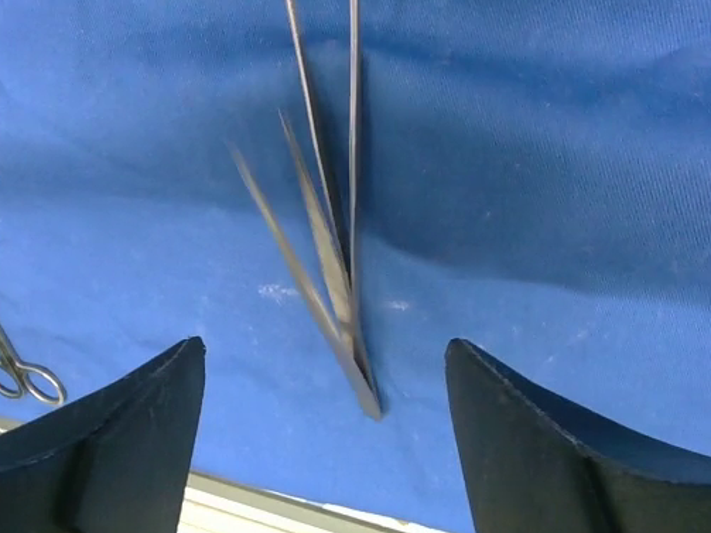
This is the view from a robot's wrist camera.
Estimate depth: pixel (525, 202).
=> Roughly 14.7cm.
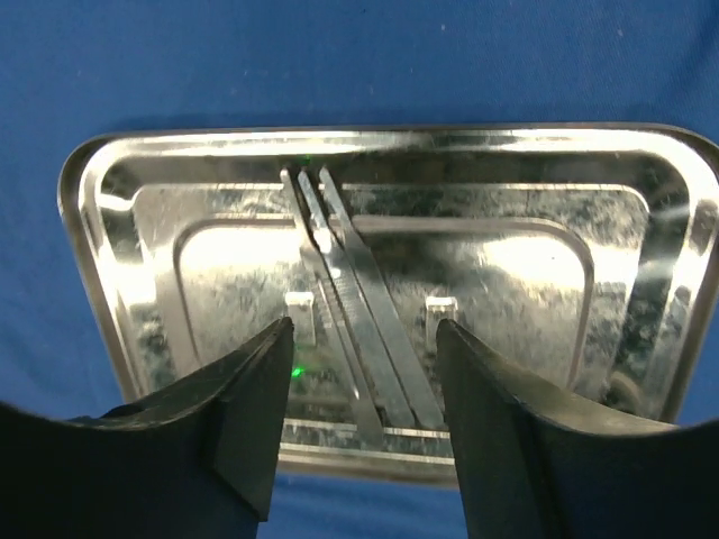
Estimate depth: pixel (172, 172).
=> Roughly 16.8cm.
